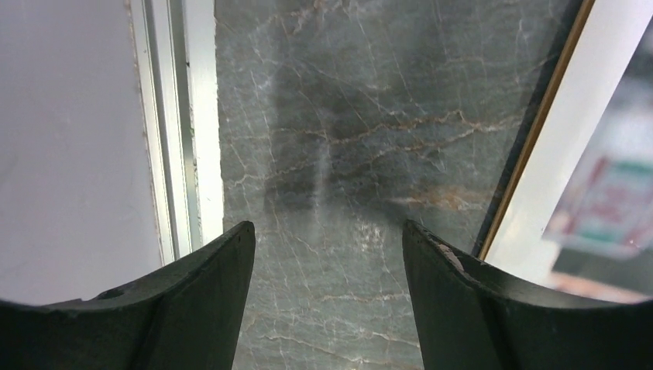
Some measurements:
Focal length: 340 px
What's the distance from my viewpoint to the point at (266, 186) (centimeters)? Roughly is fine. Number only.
16
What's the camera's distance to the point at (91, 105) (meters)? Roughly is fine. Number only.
0.19
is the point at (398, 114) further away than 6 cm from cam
yes
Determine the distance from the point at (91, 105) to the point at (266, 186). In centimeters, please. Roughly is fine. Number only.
12
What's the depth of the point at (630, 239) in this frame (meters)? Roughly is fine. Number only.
0.13
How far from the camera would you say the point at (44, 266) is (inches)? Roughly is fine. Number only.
7
